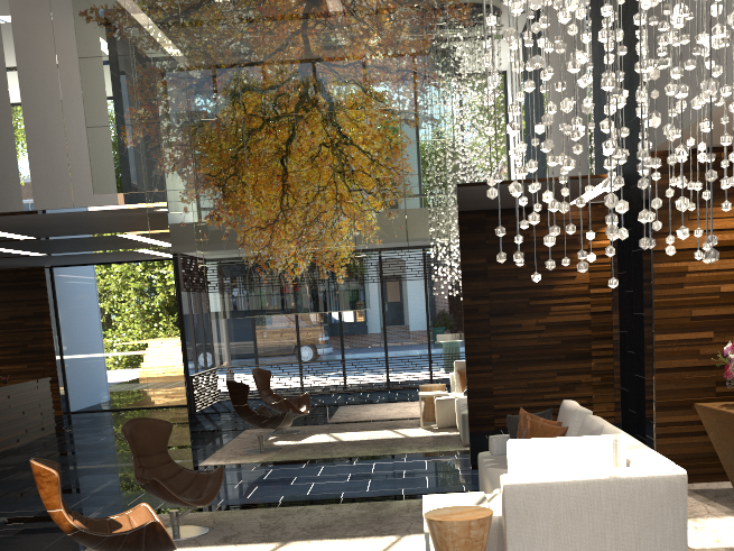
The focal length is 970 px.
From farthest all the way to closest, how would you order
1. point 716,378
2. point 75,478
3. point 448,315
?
point 75,478 > point 448,315 > point 716,378

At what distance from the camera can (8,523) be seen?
27.7 feet

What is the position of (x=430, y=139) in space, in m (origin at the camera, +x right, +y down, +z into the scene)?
(0.56, -1.14, 8.74)

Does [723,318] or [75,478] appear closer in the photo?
[723,318]

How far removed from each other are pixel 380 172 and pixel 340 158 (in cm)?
37

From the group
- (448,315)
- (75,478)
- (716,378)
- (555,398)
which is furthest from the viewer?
(555,398)

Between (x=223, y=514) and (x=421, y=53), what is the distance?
4279mm

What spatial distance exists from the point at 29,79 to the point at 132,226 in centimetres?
249

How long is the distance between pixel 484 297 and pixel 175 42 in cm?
528

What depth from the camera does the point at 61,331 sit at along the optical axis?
1905 centimetres

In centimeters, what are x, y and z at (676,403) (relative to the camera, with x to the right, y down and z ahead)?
(264, 107, 809)

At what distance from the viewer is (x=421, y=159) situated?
8738mm

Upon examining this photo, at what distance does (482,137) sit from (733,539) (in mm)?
4793

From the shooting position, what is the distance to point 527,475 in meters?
5.38

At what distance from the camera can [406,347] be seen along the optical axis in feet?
31.6

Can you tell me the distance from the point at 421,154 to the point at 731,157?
5.23 m

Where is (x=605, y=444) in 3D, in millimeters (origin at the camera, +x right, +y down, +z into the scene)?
(1379, 964, 5462)

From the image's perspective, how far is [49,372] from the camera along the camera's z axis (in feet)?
61.4

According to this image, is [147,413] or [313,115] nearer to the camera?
[313,115]

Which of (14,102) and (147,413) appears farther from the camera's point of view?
(147,413)

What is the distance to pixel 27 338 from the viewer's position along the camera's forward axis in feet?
61.5

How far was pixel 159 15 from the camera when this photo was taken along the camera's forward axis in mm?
8888

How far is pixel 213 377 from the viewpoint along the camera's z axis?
9710 millimetres
